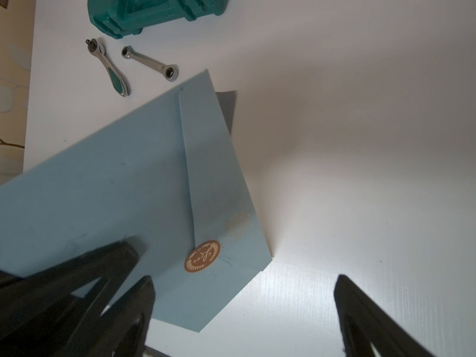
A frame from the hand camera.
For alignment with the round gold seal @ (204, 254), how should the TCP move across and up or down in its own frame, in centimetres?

The in-plane displacement from the gripper axis to the round gold seal @ (204, 254) amounts to 3.1 cm left and 3.7 cm down.

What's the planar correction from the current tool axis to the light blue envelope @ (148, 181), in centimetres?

Aligning the claw with the light blue envelope @ (148, 181) in the tool frame takes 4.8 cm left and 3.9 cm up.

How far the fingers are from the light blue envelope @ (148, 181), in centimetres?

About 6.8 cm.

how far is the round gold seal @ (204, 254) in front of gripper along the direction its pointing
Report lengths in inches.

The round gold seal @ (204, 254) is 2.2 in ahead.

